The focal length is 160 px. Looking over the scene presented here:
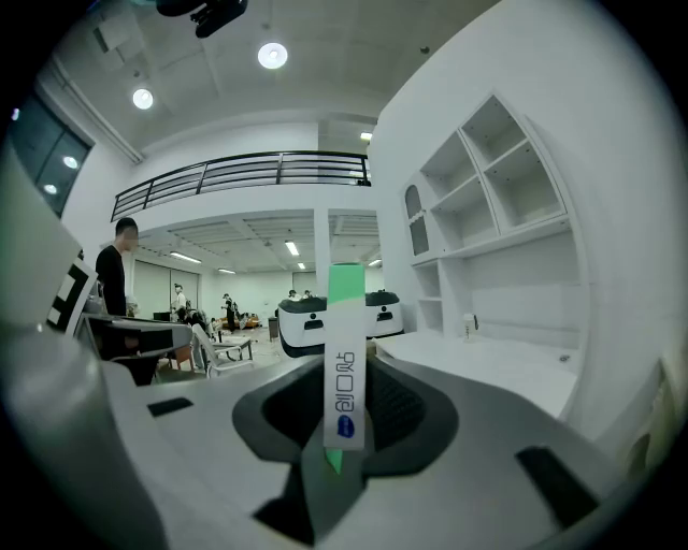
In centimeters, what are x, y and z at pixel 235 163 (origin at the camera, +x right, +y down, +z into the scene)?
(-207.3, -207.6, 234.9)

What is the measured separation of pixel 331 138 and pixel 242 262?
485.7 cm

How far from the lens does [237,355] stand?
2114 mm

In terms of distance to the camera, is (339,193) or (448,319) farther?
(339,193)

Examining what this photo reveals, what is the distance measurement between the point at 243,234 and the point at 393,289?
3.204 meters

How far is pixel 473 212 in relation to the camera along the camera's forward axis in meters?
0.843

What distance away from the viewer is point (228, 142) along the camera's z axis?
2.475 m

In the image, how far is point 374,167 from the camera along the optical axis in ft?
8.022

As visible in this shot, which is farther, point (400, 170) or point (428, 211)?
point (400, 170)

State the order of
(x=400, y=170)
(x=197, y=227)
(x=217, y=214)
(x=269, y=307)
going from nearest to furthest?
(x=400, y=170)
(x=217, y=214)
(x=197, y=227)
(x=269, y=307)

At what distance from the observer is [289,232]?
12.075ft

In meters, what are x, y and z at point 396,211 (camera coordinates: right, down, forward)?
(0.616, -0.784, 1.892)

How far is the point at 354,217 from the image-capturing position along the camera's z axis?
3.264m

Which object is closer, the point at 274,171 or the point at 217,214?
the point at 217,214

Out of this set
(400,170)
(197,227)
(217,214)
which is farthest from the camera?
(197,227)

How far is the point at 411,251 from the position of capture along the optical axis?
46.98 inches

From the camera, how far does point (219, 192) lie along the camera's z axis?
206.0cm

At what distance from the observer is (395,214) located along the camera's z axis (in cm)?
192.8

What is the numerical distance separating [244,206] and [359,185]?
1987mm

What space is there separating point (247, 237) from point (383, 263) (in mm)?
2981

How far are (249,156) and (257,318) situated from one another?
522.8 centimetres

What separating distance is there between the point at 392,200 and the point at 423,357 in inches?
72.86

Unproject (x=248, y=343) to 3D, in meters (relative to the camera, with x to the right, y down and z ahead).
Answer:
(-1.598, 1.133, 2.311)
